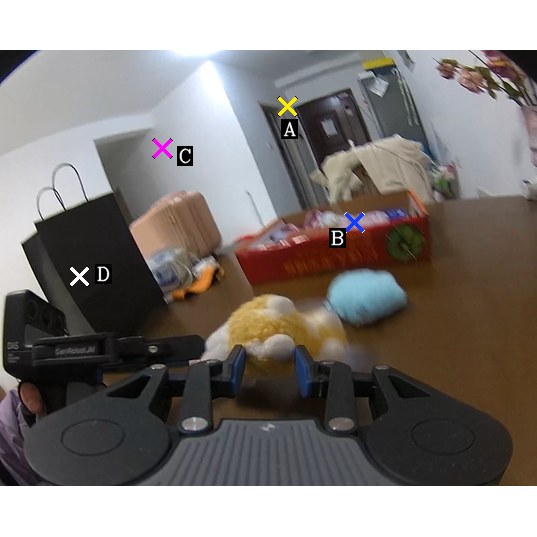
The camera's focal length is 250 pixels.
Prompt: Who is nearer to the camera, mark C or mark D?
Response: The closer one is mark D.

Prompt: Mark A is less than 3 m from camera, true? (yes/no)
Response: no

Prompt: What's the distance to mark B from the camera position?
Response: Maybe 0.45 m.

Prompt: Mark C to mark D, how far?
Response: Roughly 3.54 m.

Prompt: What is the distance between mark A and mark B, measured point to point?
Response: Looks like 4.60 m.

